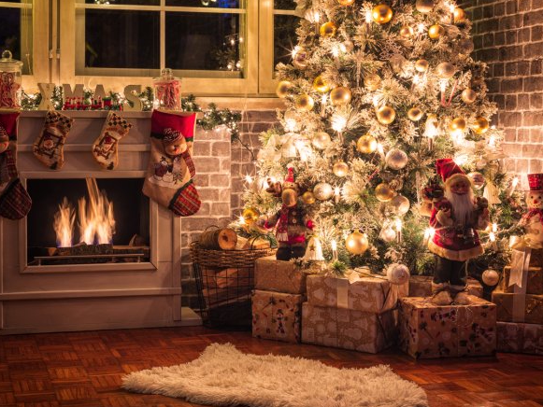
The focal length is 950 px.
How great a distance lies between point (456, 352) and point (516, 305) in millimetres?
436

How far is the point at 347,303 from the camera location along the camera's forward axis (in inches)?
194

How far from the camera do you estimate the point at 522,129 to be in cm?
588

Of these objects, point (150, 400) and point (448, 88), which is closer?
point (150, 400)

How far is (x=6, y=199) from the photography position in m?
5.24

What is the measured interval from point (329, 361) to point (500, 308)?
1.00 m

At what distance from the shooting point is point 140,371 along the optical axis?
4392 mm

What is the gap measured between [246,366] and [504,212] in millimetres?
1872

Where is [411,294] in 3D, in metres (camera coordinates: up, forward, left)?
(-0.50, 5.15, -0.76)

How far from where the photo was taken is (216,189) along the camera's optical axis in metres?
5.99

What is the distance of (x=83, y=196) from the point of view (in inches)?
220

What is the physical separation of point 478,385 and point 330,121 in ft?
5.93

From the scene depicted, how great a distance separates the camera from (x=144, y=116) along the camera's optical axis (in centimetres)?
543

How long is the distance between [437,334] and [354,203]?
0.88 meters

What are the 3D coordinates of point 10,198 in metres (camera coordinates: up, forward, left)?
(0.03, 5.24, 1.44)

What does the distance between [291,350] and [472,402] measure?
3.94 ft

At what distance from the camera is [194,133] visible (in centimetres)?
586

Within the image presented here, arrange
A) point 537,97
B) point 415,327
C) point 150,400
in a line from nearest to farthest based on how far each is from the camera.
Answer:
point 150,400 < point 415,327 < point 537,97

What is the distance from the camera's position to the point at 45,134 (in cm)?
524

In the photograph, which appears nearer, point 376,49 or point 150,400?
point 150,400

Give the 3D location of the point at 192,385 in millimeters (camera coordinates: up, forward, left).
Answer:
(-800, 4163, 349)

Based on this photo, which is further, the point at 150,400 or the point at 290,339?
the point at 290,339

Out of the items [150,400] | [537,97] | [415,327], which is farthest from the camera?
[537,97]
